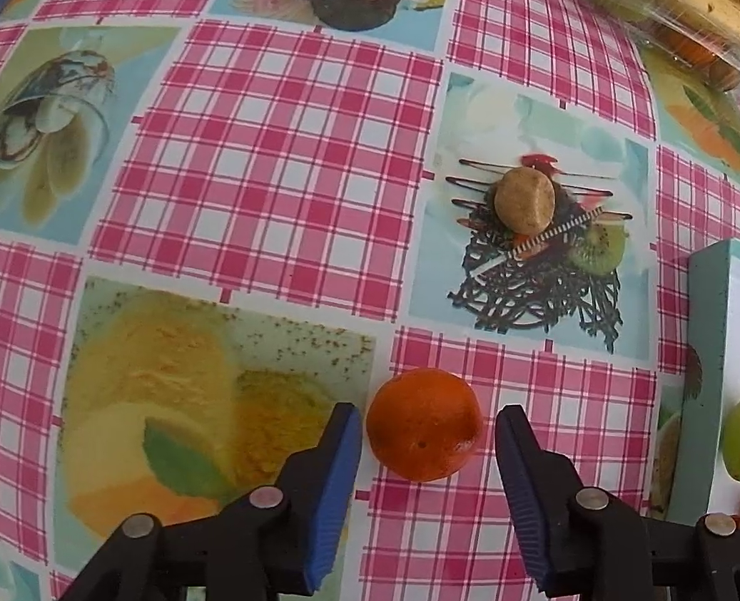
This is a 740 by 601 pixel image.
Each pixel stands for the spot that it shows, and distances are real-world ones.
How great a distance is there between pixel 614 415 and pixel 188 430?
167 millimetres

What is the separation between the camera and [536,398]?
15.6cm

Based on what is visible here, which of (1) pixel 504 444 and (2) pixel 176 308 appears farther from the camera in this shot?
(2) pixel 176 308

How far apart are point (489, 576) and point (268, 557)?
11.3 cm

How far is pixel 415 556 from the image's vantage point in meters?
0.14

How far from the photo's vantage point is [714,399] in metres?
0.14

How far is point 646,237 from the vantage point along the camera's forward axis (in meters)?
0.18

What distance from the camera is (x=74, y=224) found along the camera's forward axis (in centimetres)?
14.5

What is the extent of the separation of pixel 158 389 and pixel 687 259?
0.25 m

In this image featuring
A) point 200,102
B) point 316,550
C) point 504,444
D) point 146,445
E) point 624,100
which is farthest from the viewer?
point 624,100

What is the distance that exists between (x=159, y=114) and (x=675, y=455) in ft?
0.91

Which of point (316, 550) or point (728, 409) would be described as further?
point (728, 409)

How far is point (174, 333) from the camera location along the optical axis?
0.470ft

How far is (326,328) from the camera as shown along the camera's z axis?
0.498 feet

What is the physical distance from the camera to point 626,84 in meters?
0.20

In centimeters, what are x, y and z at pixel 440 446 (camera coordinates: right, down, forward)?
(2.0, 4.3, 12.1)

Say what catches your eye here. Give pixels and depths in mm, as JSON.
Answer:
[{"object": "counter", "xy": [275, 155], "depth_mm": 162}]

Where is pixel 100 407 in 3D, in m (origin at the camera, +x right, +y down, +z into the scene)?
(-0.098, 0.038, 0.133)
